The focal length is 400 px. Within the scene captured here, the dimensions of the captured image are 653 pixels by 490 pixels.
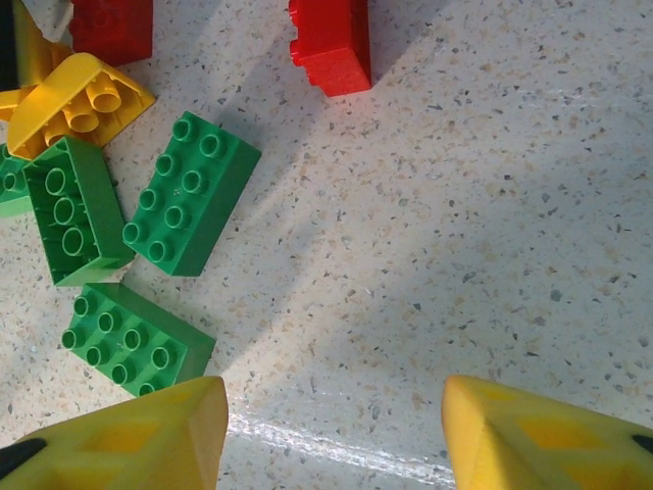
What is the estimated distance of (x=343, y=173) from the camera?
16.3 centimetres

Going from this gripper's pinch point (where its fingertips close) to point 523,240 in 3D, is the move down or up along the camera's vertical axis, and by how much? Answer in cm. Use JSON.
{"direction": "up", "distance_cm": 3.8}

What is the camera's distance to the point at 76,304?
0.175 metres

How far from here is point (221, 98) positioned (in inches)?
7.28

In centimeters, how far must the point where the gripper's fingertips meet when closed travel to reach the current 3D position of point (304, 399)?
7.4

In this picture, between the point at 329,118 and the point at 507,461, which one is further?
the point at 329,118

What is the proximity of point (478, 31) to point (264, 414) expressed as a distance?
0.174 metres

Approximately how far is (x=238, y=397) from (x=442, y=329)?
3.59 inches

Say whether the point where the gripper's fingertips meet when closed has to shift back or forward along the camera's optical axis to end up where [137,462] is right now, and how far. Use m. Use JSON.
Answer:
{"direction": "back", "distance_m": 0.035}

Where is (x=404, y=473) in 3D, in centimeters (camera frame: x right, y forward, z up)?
(2.8, 14.6, -8.3)

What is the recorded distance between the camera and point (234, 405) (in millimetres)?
171

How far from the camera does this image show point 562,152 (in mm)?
137

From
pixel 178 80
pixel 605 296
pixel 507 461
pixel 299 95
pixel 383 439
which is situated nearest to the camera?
pixel 507 461

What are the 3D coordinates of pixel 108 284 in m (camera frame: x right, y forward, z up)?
(-0.105, 0.189, -0.017)

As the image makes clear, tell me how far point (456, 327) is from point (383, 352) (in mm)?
29

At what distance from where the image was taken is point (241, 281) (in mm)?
175

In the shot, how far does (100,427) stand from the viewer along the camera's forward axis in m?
0.069

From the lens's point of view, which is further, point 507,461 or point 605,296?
point 605,296

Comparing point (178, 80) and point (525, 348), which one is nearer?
point (525, 348)

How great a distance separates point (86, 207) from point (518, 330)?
0.184m

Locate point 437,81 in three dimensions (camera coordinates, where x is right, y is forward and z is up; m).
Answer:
(0.042, 0.153, 0.065)

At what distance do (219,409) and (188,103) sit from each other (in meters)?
0.153

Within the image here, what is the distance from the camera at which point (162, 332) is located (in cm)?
16.3

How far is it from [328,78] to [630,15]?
104mm

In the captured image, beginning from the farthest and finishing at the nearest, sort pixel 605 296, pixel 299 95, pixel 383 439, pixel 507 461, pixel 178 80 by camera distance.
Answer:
pixel 178 80
pixel 299 95
pixel 383 439
pixel 605 296
pixel 507 461

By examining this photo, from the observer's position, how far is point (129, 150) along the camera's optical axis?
0.201 m

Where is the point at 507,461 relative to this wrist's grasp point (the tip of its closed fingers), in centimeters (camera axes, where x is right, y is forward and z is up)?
(2.7, -3.1, 0.1)
